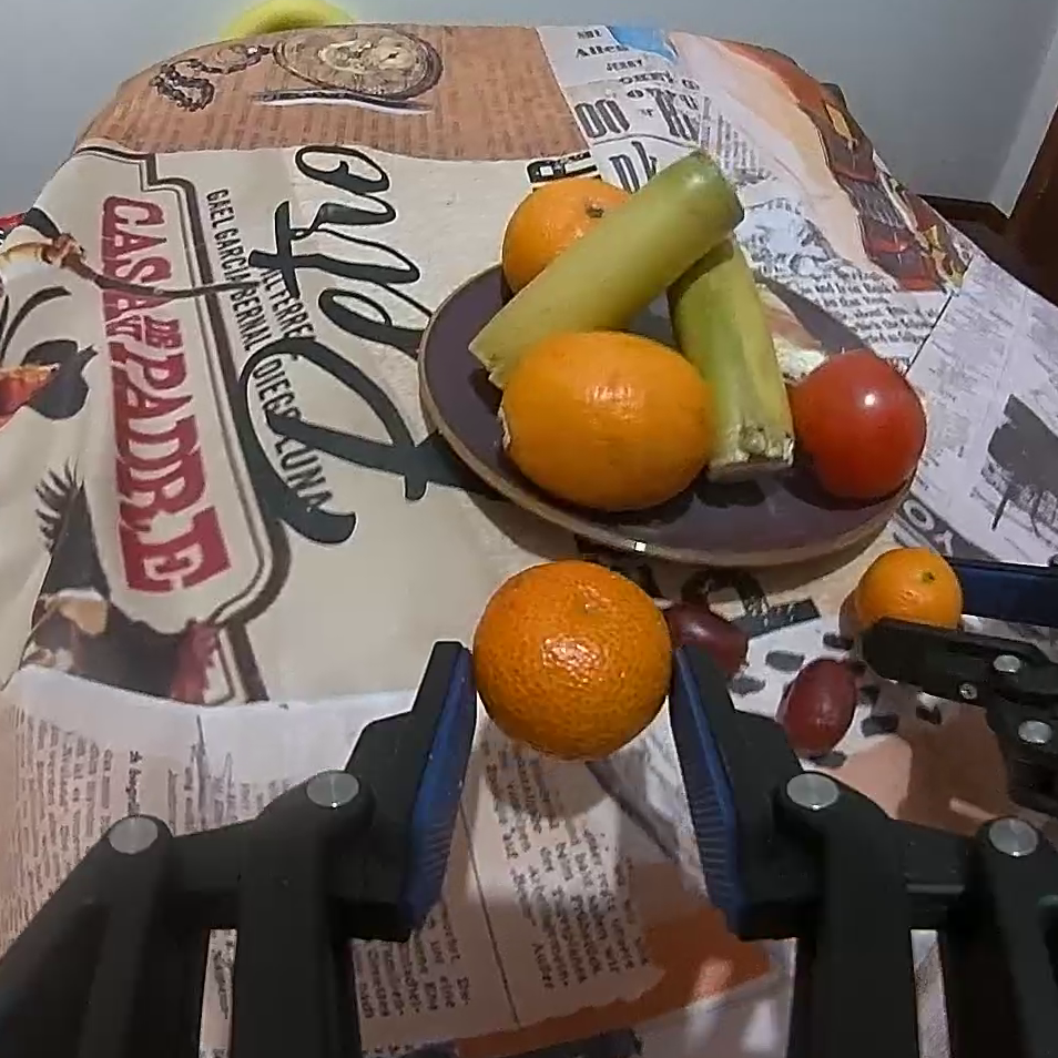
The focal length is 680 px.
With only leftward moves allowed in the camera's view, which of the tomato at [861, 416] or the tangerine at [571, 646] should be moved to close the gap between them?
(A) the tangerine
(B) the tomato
B

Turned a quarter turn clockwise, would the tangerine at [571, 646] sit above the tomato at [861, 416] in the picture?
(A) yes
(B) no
A

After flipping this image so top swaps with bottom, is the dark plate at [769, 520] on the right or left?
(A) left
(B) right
B

